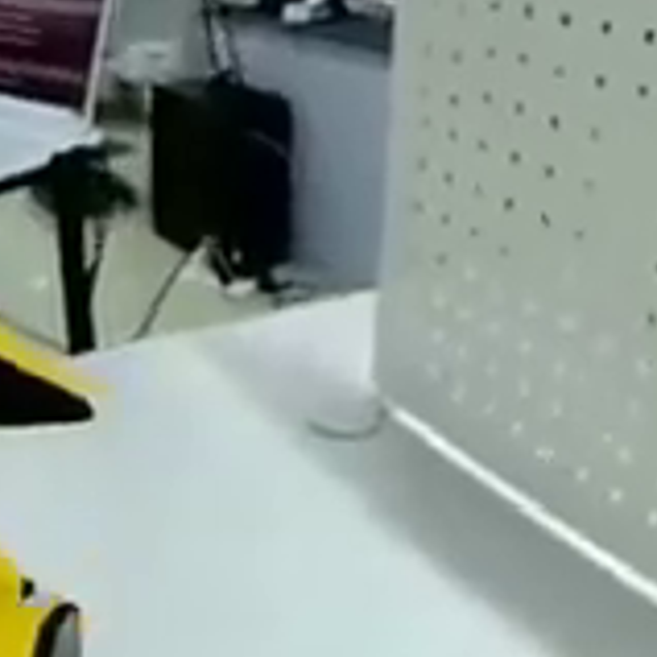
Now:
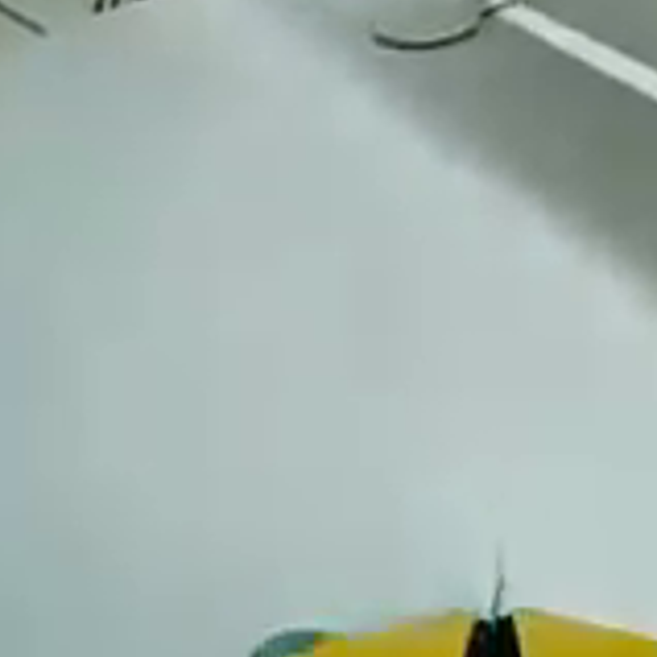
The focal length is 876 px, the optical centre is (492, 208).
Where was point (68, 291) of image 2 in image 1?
[145, 592]
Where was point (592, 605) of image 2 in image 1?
out of view
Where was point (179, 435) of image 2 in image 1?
out of view
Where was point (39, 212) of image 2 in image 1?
[102, 530]
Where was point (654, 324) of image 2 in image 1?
[500, 638]
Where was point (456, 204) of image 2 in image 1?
[384, 561]
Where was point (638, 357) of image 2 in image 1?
[492, 655]
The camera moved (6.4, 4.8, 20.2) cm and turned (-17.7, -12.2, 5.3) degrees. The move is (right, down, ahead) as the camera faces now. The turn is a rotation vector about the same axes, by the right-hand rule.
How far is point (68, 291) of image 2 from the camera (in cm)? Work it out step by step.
In image 1: (145, 592)
Lens distortion: too large to triangulate
Estimated depth ≈ 25.7 cm
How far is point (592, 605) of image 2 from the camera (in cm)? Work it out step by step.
In image 1: out of view, so can't triangulate
Estimated depth ≈ 16.2 cm
